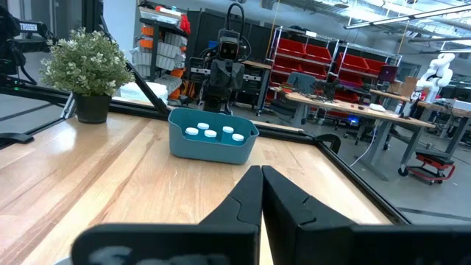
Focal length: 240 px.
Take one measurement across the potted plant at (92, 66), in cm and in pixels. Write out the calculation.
True size ≈ 16.0 cm
Edge pixels: (67, 91), (116, 44)
Apparent size = sqrt((116 - 67)^2 + (91 - 44)^2) = 68 px
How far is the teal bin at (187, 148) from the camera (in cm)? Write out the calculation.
True size ≈ 18.3 cm
Edge pixels: (169, 130), (254, 143)
Apparent size = sqrt((254 - 169)^2 + (143 - 130)^2) = 86 px
Distance from the camera = focal length * true size / apparent size = 240 * 18.3 / 86 = 51.1 cm
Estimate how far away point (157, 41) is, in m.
2.568
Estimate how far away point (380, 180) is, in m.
2.850
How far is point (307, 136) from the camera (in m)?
0.817
